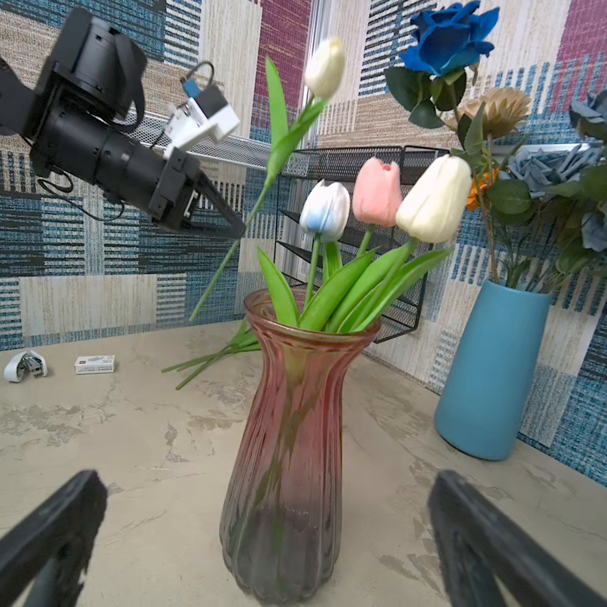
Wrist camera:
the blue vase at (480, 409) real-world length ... 8 in
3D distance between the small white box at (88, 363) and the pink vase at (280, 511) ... 17 in
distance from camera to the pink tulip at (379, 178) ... 10 in
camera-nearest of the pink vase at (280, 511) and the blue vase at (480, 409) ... the pink vase
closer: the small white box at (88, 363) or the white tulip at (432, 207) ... the white tulip
